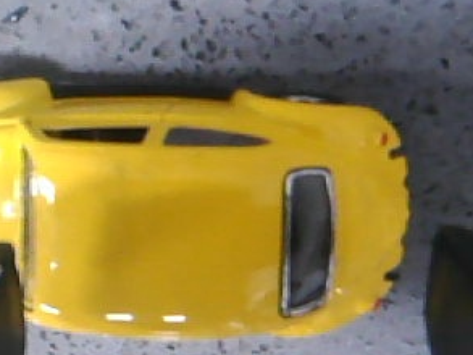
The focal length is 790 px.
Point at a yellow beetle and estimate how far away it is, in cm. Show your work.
Position in the image: (246, 213)
Opposite edges: (139, 334), (151, 97)
Span in the image = sqrt((151 - 139)^2 + (334 - 97)^2) = 237 px
Real span ≈ 4.4 cm
Distance = focal length * real span / span in the image = 790 * 4.4 / 237 = 14.7 cm
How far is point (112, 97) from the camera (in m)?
0.17
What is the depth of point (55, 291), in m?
0.14
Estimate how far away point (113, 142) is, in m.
0.14
